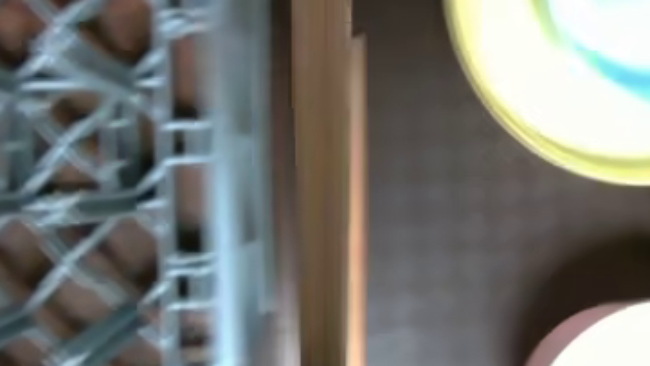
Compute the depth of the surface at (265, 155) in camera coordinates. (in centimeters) About 27 cm
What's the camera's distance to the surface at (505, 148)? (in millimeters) About 285 mm
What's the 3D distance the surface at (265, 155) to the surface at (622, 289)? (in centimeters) About 19 cm
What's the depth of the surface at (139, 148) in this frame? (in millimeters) About 272 mm
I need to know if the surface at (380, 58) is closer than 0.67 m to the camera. Yes
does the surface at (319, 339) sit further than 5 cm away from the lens Yes
